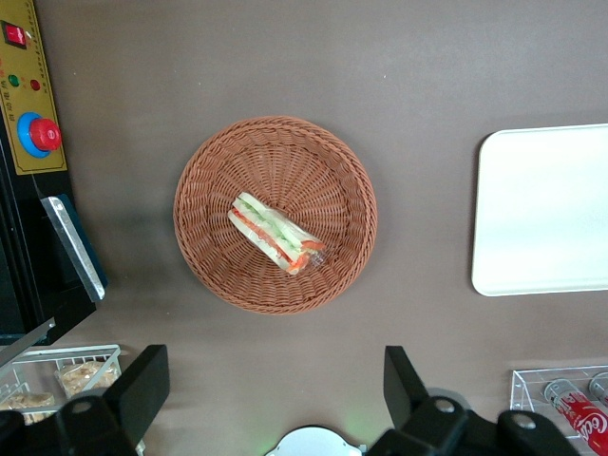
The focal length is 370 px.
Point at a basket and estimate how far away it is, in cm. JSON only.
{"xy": [313, 166], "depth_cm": 54.6}
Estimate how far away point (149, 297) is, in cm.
62.7
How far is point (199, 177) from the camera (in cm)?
52.9
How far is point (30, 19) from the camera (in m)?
0.490
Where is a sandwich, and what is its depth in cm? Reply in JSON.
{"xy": [275, 233], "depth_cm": 49.0}
